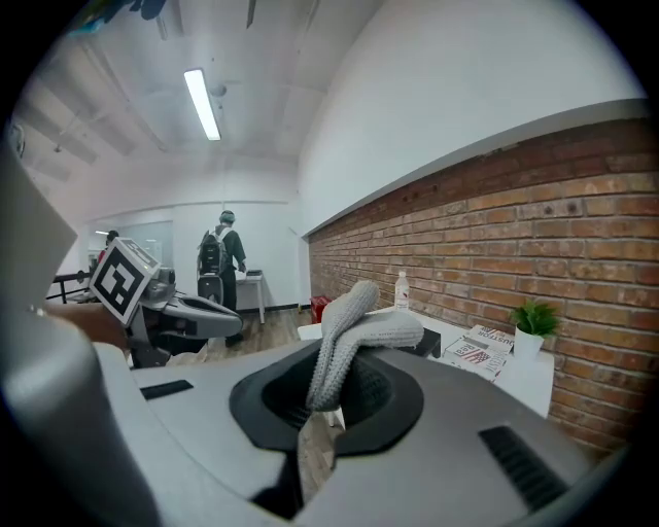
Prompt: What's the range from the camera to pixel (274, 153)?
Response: 2.73 m

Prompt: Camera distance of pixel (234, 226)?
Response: 2.60 m

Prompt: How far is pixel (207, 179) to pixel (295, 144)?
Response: 1.84 m

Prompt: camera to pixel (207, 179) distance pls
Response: 2.33 m

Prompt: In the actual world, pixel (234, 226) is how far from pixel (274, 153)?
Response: 1.71 m

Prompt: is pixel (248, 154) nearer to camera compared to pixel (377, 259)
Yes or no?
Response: no

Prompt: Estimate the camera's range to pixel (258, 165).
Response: 2.67 m

